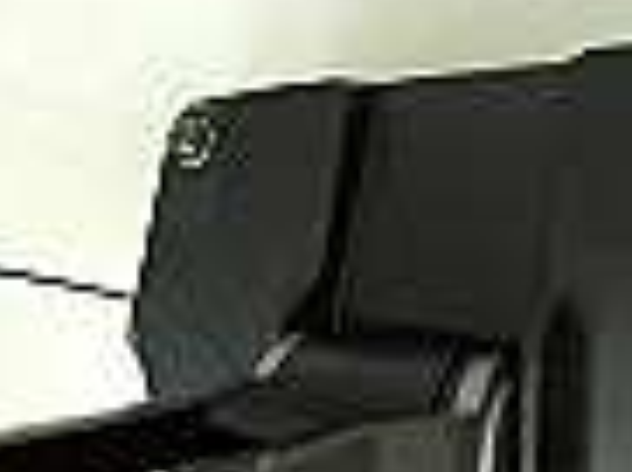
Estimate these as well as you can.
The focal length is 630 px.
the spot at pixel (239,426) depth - 34 cm
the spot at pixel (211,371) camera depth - 60 cm
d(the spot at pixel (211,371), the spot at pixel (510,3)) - 57 cm
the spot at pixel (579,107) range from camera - 44 cm
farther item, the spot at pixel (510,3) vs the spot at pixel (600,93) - the spot at pixel (510,3)
